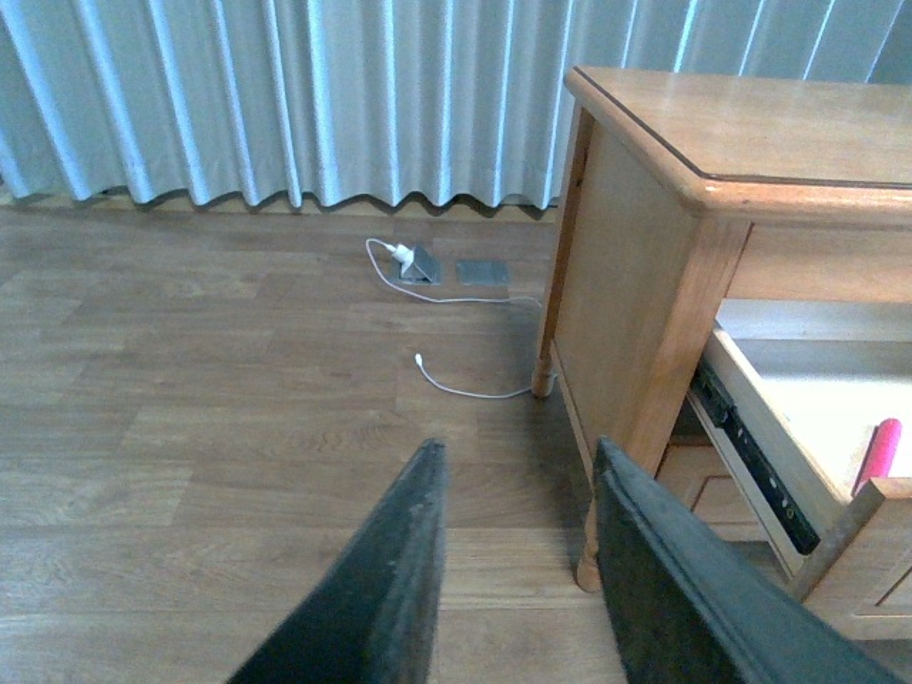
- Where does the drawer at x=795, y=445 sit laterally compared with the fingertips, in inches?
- 8.0 inches to the right
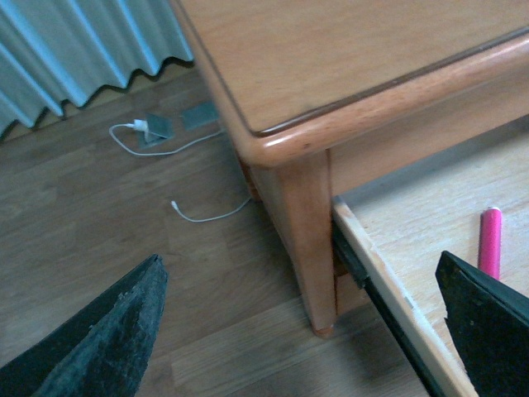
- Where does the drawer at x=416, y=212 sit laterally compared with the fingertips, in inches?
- 6.2 inches to the right
